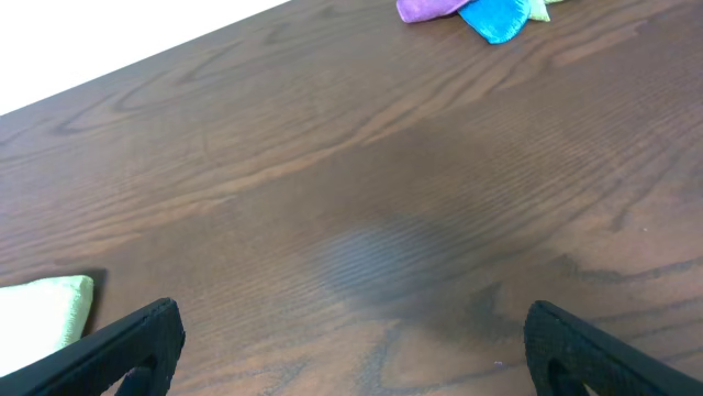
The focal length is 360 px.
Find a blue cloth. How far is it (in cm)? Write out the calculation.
Location: (497, 17)
Edge pixels: (467, 22), (525, 22)
Apparent span = 525 − 467 = 58 px
True span ≈ 6.7 cm
Depth = focal length × true span / apparent span = 360 × 6.7 / 58 = 41.6 cm
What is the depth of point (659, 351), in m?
0.229
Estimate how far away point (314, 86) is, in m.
0.448
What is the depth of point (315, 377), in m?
0.262
